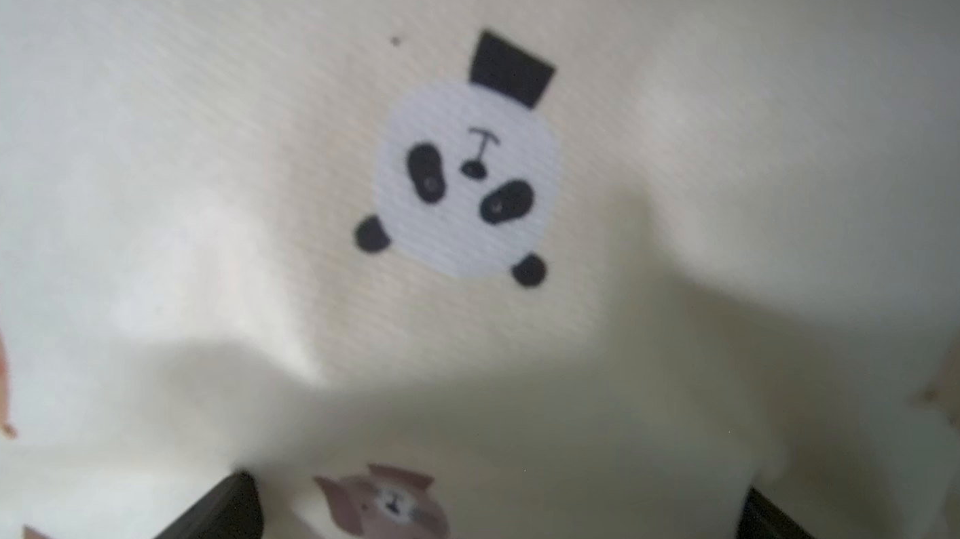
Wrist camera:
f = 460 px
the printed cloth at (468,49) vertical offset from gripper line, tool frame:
up 3.2 inches
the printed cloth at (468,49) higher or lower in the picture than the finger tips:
higher
